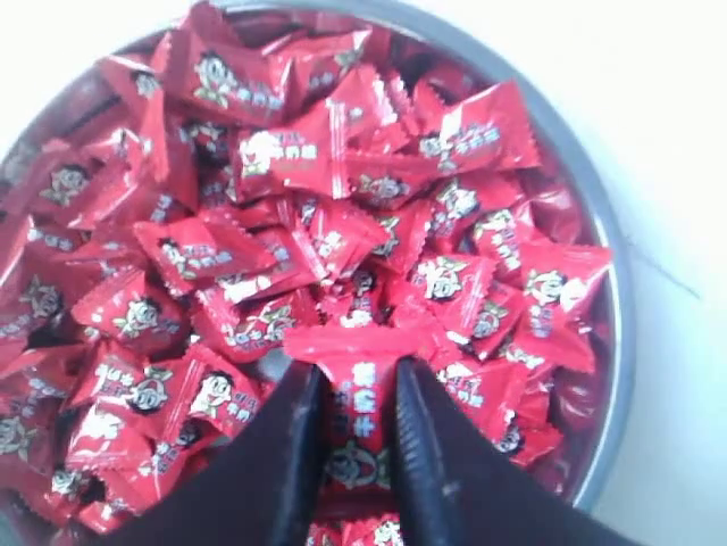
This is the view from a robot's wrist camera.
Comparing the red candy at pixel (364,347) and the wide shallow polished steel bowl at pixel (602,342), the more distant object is the wide shallow polished steel bowl.
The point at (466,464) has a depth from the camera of 0.08 m.
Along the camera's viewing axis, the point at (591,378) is 0.20 m out.
